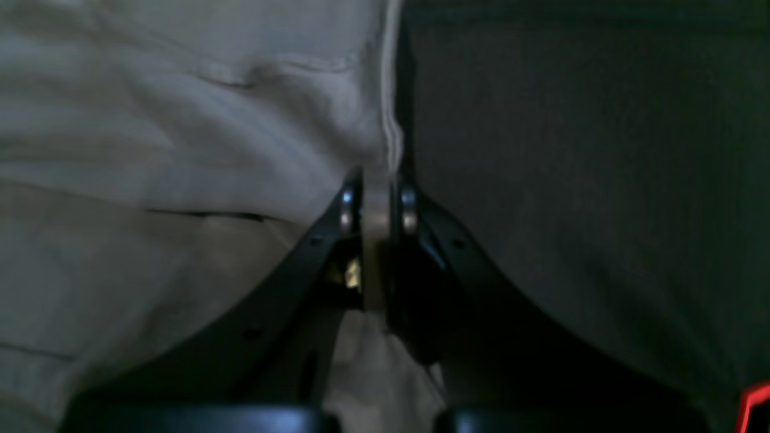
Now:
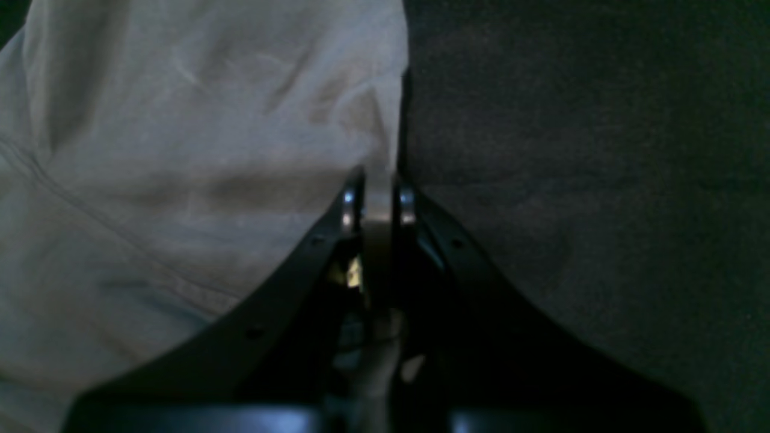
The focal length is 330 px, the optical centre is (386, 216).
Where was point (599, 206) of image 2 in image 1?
[487, 19]
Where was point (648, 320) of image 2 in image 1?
[522, 105]
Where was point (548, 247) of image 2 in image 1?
[449, 50]
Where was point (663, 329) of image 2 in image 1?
[533, 113]
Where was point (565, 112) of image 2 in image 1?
out of view
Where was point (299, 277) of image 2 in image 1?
on the gripper
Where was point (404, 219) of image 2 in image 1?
on the gripper
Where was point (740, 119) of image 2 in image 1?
out of view
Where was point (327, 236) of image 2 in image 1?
on the gripper
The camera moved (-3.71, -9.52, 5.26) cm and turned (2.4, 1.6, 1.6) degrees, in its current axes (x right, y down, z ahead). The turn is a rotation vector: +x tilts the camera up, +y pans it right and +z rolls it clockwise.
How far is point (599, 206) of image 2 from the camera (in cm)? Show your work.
Same point in image 1: (487, 19)
Lens distortion: small
Without the rotation = (487, 19) rotated by (-2.4, -1.6, -1.6) degrees = (470, 36)
Shift in y = 36 - 206 = -170 px
Pixels from centre = 36 - 216 = -180 px
Depth = (focal length · move down - pixels from centre · move ahead) / shift = (330 · (-9.52) - (-180) · 5.26) / (-170) = (-3141.6 - (-946.8)) / (-170) = -2194.8 / (-170) = 12.9 cm
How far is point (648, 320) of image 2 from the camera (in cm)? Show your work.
Same point in image 1: (522, 105)
Lens distortion: small
Without the rotation = (522, 105) rotated by (-2.4, -1.6, -1.6) degrees = (507, 118)
Shift in y = 118 - 320 = -202 px
Pixels from centre = 118 - 216 = -98 px
Depth = (focal length · move down - pixels from centre · move ahead) / shift = (330 · (-9.52) - (-98) · 5.26) / (-202) = (-3141.6 - (-515.48)) / (-202) = -2626.12 / (-202) = 13.0 cm
